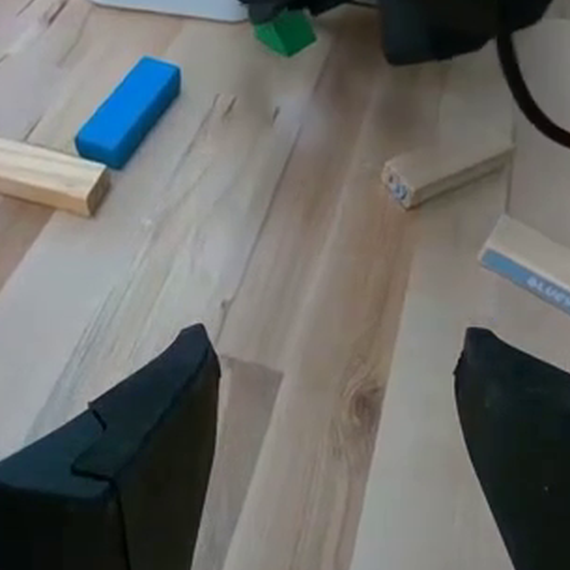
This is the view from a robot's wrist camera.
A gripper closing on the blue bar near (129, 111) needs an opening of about 3 cm.
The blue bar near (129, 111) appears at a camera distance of 32 cm.
